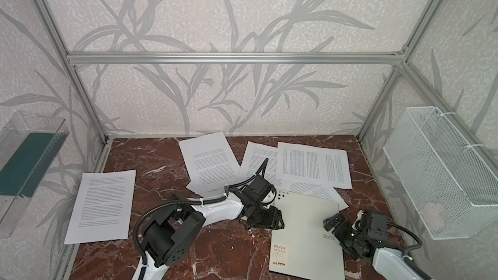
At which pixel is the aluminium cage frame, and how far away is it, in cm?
(72, 248), 92.9 cm
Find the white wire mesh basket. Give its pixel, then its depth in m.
(448, 194), 0.792 m
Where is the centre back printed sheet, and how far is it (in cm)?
(212, 165), 113.6 cm
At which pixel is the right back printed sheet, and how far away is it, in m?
(329, 167), 1.138 m
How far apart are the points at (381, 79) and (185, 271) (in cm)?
102.1
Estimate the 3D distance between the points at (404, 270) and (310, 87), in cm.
75.8
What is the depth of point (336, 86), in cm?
109.3
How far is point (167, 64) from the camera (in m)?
1.005
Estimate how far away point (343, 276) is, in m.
0.848
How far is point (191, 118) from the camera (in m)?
1.204
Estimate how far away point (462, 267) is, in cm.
76.6
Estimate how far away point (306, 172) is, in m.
1.119
